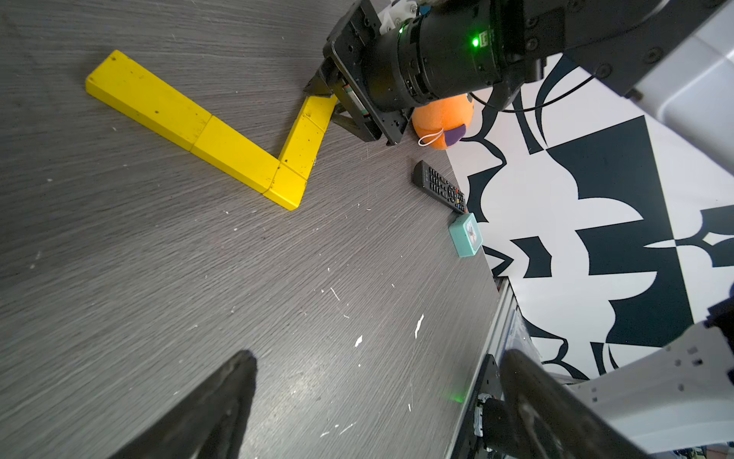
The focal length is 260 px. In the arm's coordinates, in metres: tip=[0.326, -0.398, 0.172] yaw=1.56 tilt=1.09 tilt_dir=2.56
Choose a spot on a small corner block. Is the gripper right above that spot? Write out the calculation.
Small corner block: at (286, 190)
Going straight down, the gripper lands at: (231, 347)
Gap right in the image ≈ 0.019 m
Gap up in the image ≈ 0.123 m
Image right, in the arm's axes = (cos(yaw), sin(yaw)) = (cos(1.56), sin(1.56)) = (0.011, 1.000)
Image up, in the arm's axes = (-sin(yaw), cos(yaw)) = (-1.000, 0.011)
Move = gap right · image right + gap up · image up = 0.019 · (0.011, 1.000) + 0.123 · (-1.000, 0.011) = (-0.123, 0.020) m
New position = tip + move = (0.326, -0.398) + (-0.123, 0.020) = (0.203, -0.378) m
Distance to move = √((-0.123)² + 0.020²) = 0.125 m
Lined up (within 0.02 m)? 0.125 ≥ 0.02, so no
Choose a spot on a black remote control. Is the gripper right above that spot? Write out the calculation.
Black remote control: at (439, 188)
Going straight down, the gripper lands at: (231, 347)
Gap right in the image ≈ 0.285 m
Gap up in the image ≈ 0.221 m
Image right, in the arm's axes = (cos(yaw), sin(yaw)) = (cos(1.56), sin(1.56)) = (0.011, 1.000)
Image up, in the arm's axes = (-sin(yaw), cos(yaw)) = (-1.000, 0.011)
Move = gap right · image right + gap up · image up = 0.285 · (0.011, 1.000) + 0.221 · (-1.000, 0.011) = (-0.218, 0.287) m
New position = tip + move = (0.326, -0.398) + (-0.218, 0.287) = (0.108, -0.111) m
Distance to move = √((-0.218)² + 0.287²) = 0.360 m
Lined up (within 0.02 m)? 0.360 ≥ 0.02, so no
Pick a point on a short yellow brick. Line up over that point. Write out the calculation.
Short yellow brick: at (223, 147)
Going straight down, the gripper lands at: (231, 347)
Gap right in the image ≈ -0.038 m
Gap up in the image ≈ 0.138 m
Image right, in the arm's axes = (cos(yaw), sin(yaw)) = (cos(1.56), sin(1.56)) = (0.011, 1.000)
Image up, in the arm's axes = (-sin(yaw), cos(yaw)) = (-1.000, 0.011)
Move = gap right · image right + gap up · image up = -0.038 · (0.011, 1.000) + 0.138 · (-1.000, 0.011) = (-0.138, -0.036) m
New position = tip + move = (0.326, -0.398) + (-0.138, -0.036) = (0.188, -0.434) m
Distance to move = √((-0.138)² + (-0.036)²) = 0.143 m
Lined up before moving (within 0.02 m)? 0.143 ≥ 0.02, so no
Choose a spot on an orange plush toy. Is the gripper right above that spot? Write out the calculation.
Orange plush toy: at (442, 120)
Going straight down, the gripper lands at: (231, 347)
Gap right in the image ≈ 0.210 m
Gap up in the image ≈ 0.278 m
Image right, in the arm's axes = (cos(yaw), sin(yaw)) = (cos(1.56), sin(1.56)) = (0.011, 1.000)
Image up, in the arm's axes = (-sin(yaw), cos(yaw)) = (-1.000, 0.011)
Move = gap right · image right + gap up · image up = 0.210 · (0.011, 1.000) + 0.278 · (-1.000, 0.011) = (-0.276, 0.213) m
New position = tip + move = (0.326, -0.398) + (-0.276, 0.213) = (0.050, -0.185) m
Distance to move = √((-0.276)² + 0.213²) = 0.349 m
Lined up (within 0.02 m)? 0.349 ≥ 0.02, so no
